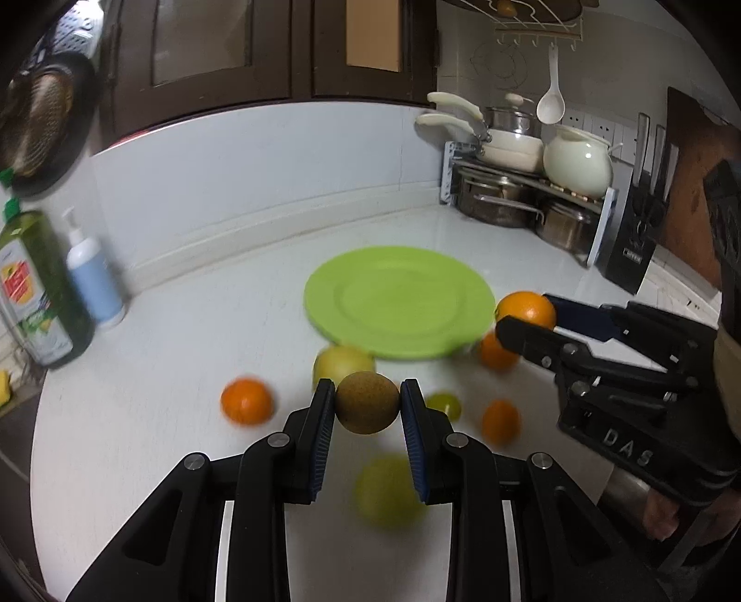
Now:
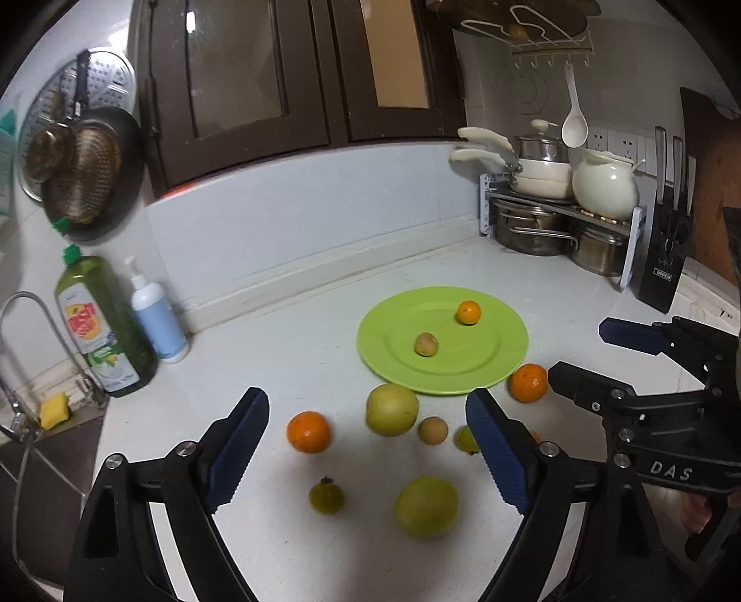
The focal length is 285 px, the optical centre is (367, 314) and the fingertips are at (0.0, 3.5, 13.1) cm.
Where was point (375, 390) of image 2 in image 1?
[324, 352]
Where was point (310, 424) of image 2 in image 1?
[248, 391]
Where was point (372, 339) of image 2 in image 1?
[321, 299]
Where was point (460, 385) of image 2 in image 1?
[419, 348]
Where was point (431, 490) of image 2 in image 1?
[393, 472]
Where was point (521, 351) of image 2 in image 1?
[486, 318]
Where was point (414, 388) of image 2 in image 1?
[370, 349]
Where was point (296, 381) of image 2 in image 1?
[237, 344]
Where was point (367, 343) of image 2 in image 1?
[317, 303]
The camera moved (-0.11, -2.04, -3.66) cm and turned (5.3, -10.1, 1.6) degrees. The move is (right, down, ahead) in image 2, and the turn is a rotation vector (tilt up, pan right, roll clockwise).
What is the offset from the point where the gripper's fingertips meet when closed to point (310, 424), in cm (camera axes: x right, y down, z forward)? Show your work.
Match in image 1: (248, 391)
Lens distortion: small
Corrected for the turn = (248, 391) rotated by (-5.3, 10.1, -1.6) degrees = (303, 418)
Shift in x = 303 - 310 = -7 px, too small to triangulate
Depth ≈ 23.6 cm
Right of the camera ≈ -5.1 cm
Down from the camera ≈ 9.8 cm
From the fingertips = (right, down, depth) - fingertips = (-5.1, 9.8, 23.6) - (0.0, 3.5, 13.1) = (-5.1, 6.3, 10.5) cm
Between the fingers? no
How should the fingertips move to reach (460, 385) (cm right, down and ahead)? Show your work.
Match in image 1: (419, 348)
Lens distortion: too large to triangulate
Depth ≈ 27.3 cm
Right of the camera ≈ 9.4 cm
Down from the camera ≈ 7.3 cm
From the fingertips = (right, down, depth) - fingertips = (9.4, 7.3, 27.3) - (0.0, 3.5, 13.1) = (9.4, 3.8, 14.2) cm
Between the fingers? no
